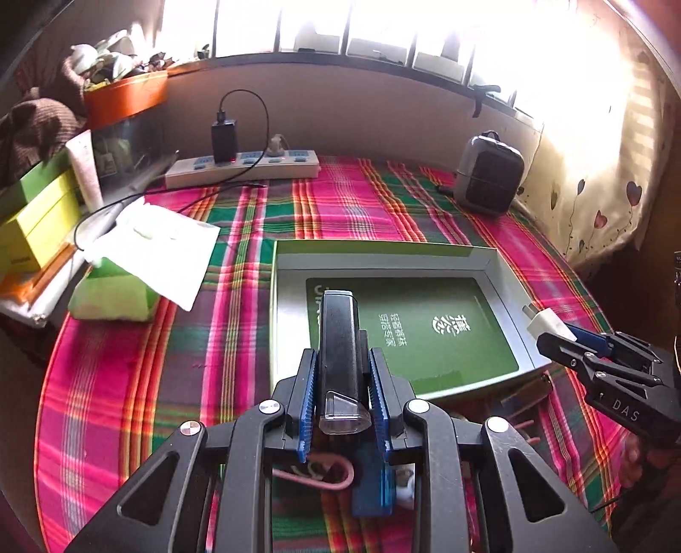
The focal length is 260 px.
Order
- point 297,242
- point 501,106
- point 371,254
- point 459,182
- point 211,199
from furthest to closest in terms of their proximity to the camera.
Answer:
point 501,106 > point 459,182 > point 211,199 > point 371,254 > point 297,242

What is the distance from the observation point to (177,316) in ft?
0.639

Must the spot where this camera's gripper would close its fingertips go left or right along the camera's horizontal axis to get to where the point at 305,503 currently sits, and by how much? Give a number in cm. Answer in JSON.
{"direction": "left", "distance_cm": 2.1}

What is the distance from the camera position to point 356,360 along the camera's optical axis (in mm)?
110

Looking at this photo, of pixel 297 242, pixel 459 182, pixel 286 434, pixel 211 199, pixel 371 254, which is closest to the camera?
pixel 286 434

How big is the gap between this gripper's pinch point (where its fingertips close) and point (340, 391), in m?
0.031

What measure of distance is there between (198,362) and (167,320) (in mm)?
55

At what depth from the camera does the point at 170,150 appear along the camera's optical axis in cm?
45.9

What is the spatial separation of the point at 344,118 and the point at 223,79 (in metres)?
0.284

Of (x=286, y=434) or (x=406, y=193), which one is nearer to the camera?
(x=286, y=434)

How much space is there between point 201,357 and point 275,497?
0.114m

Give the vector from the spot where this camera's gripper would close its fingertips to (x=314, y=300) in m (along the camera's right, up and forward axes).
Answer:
(-0.022, 0.025, 0.093)

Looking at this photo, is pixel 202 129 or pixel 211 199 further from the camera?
pixel 202 129

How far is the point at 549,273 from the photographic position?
32.3 cm

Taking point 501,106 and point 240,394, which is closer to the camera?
point 240,394

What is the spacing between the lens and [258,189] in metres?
0.356

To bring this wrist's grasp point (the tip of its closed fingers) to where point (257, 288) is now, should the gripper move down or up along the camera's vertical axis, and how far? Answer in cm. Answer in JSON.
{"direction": "up", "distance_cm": 3.6}

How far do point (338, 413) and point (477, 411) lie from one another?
14.2cm

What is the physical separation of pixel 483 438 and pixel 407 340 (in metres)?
0.147

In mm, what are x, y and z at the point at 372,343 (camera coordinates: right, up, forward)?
(26, -42, 202)

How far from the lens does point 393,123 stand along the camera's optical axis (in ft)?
1.575

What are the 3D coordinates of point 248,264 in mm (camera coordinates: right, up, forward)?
(-89, 24, 243)

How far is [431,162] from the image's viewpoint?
540 millimetres

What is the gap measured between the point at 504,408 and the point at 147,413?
27.1cm

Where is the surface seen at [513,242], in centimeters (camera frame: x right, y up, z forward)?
(29.0, 7.8, 36.4)

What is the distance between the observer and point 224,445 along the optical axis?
6.4 centimetres

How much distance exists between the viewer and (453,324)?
0.740ft
